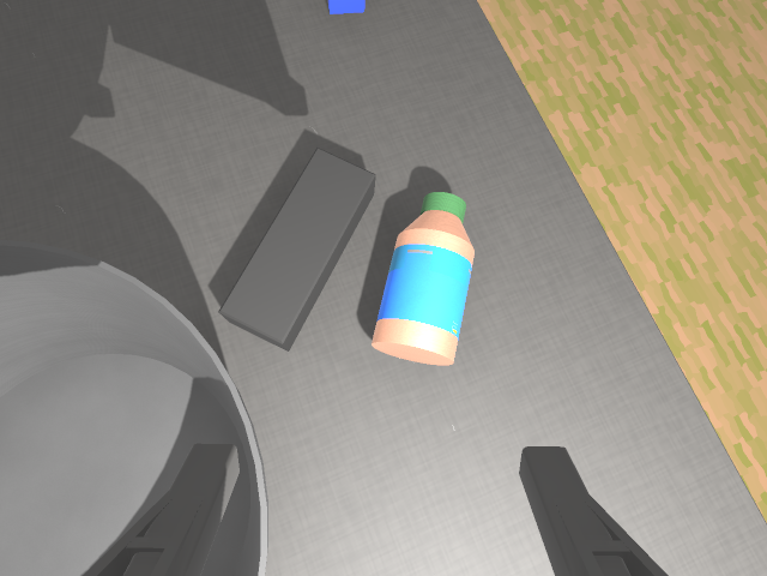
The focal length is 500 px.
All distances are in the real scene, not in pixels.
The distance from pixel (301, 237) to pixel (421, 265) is 8.2 cm.
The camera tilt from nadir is 16°.
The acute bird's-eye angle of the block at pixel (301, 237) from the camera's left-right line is 64°.
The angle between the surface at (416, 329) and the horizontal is 6°.
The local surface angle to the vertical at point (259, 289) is 90°.
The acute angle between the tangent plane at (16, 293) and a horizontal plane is 78°.
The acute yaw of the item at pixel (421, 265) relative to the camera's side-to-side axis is 77°.
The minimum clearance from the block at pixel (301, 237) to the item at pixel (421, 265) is 3.2 cm.
